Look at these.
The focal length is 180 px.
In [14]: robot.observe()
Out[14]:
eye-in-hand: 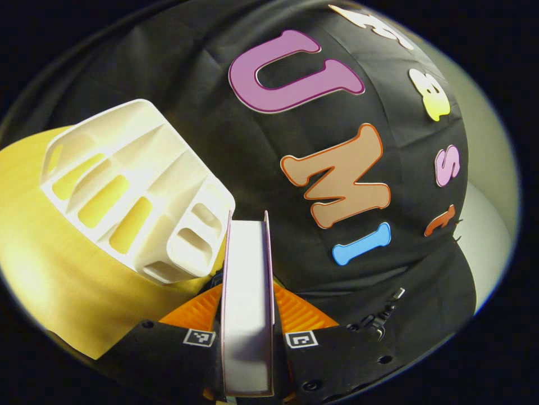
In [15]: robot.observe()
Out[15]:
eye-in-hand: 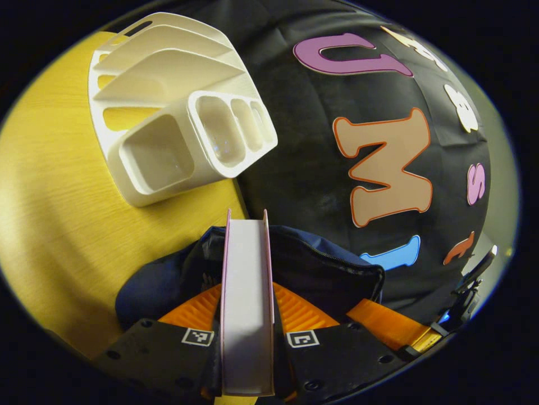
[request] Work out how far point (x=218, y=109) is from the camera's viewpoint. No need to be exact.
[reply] ~0.17 m
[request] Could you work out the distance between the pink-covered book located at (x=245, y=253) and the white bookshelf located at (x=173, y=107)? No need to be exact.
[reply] ~0.15 m
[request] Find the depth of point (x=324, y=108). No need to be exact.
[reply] ~0.38 m
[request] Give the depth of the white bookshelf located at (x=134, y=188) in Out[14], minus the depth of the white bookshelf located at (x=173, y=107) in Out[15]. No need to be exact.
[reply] 0.22 m
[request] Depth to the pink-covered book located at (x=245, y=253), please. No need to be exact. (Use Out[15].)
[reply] ~0.12 m
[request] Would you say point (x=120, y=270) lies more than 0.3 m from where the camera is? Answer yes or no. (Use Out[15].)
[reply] no
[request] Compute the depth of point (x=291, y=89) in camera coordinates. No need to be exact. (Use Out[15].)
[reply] ~0.38 m
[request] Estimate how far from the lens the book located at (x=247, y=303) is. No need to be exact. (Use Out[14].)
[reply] ~0.09 m
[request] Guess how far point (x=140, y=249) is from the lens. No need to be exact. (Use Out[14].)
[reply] ~0.28 m
